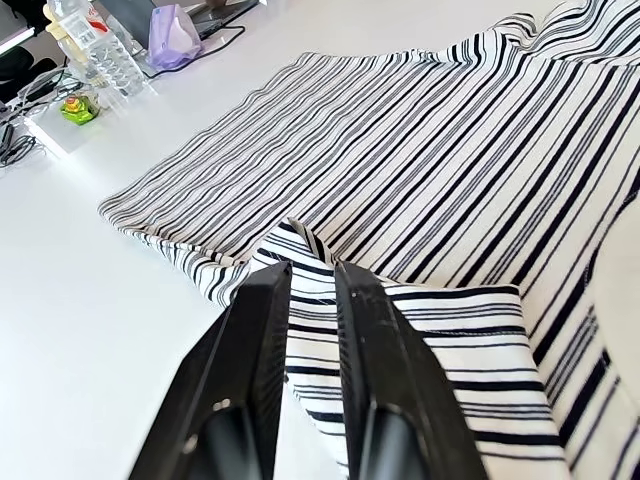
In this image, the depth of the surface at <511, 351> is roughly 115 mm.
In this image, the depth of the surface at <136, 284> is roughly 229 mm.
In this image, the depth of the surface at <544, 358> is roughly 119 mm.
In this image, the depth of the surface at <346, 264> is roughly 90 mm.
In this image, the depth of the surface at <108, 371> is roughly 186 mm.
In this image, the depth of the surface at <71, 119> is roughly 583 mm.
